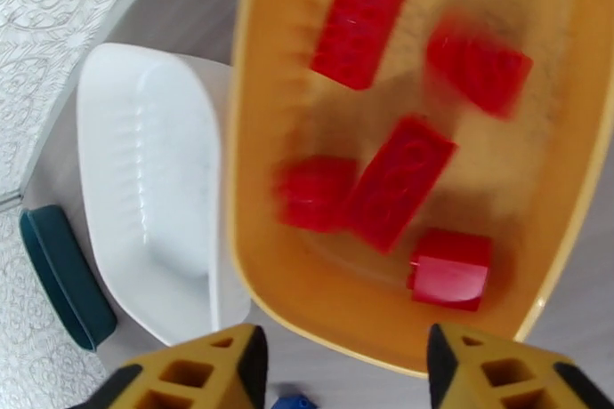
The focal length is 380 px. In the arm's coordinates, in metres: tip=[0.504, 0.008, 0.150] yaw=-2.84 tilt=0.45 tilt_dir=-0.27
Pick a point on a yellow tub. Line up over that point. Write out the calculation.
Yellow tub: pixel (239, 149)
Spot straight below the gripper: (445, 193)
Offset right in the image: about -0.091 m
Offset up in the image: about 0.030 m
Image right, in the arm's axes = (cos(yaw), sin(yaw)) = (cos(-2.84), sin(-2.84)) = (-0.955, -0.297)
Image up, in the arm's axes = (-sin(yaw), cos(yaw)) = (0.297, -0.955)
Move = offset right * image right + offset up * image up = -0.091 * (-0.955, -0.297) + 0.030 * (0.297, -0.955) = (0.096, -0.002) m
Goal = tip + move = (0.504, 0.008) + (0.096, -0.002) = (0.600, 0.006) m
Length of the move = sqrt(0.096^2 + (-0.002)^2) = 0.096 m
Lined up to begin with (within 0.02 m)? 0.096 >= 0.02, so no
